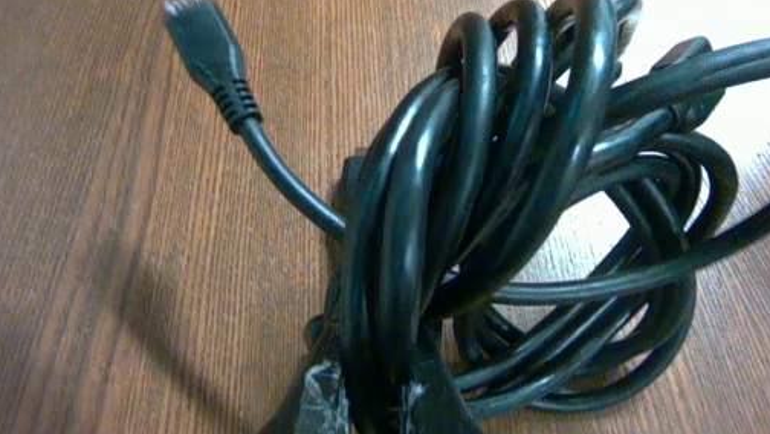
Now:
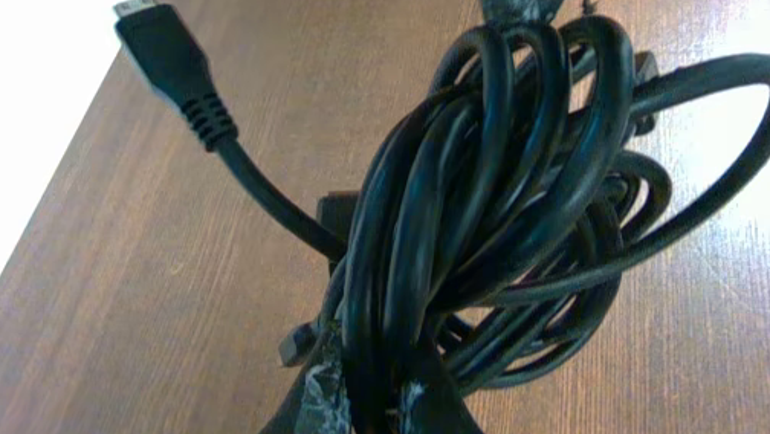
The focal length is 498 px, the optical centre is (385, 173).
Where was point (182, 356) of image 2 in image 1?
out of view
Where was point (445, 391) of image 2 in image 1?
on the gripper
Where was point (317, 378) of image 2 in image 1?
on the gripper
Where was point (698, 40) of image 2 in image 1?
hidden
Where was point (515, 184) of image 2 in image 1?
moved
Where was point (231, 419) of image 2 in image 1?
out of view
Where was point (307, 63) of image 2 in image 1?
out of view
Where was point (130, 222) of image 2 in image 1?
out of view
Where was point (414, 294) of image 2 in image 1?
on the gripper
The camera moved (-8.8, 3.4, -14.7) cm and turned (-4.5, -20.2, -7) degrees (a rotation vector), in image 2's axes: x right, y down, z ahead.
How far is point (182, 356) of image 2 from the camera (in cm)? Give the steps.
In image 1: out of view, so can't triangulate
Depth ≈ 34.6 cm
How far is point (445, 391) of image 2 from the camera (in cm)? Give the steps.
In image 1: it moves with the camera, so can't triangulate
Depth ≈ 6.7 cm
